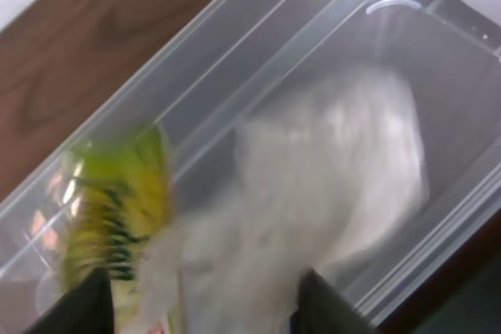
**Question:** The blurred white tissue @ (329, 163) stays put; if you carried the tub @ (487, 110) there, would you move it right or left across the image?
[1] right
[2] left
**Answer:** [2]

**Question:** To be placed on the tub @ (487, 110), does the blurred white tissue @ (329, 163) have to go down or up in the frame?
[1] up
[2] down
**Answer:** [1]

